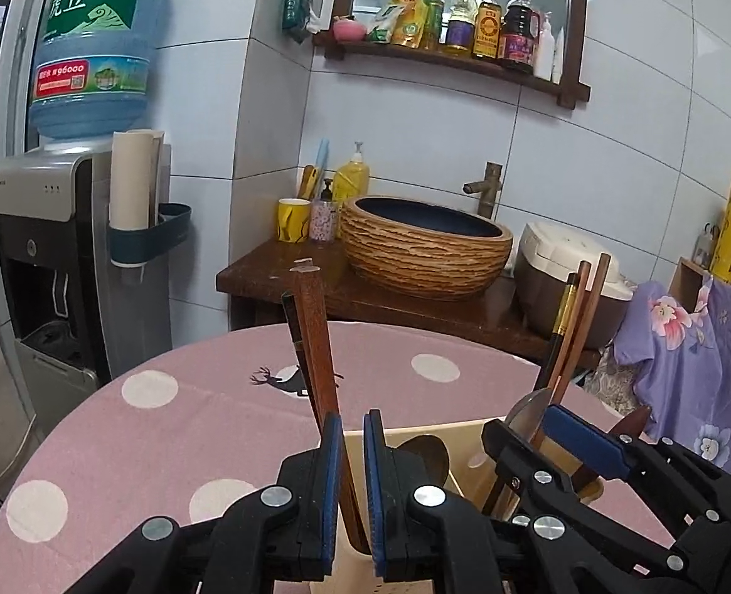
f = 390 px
Measured from the camera, the spot at pixel <627, 365> sits behind the brown wooden handle @ <317, 354> by 485 millimeters.
Seen from the camera, of the spot at pixel <681, 313> and the spot at pixel <382, 39> the further one is the spot at pixel <382, 39>.
The spot at pixel <432, 497> appears at a camera distance of 74 millimeters.
From where the picture was taken, the spot at pixel <408, 352> is about 557 millimeters away.
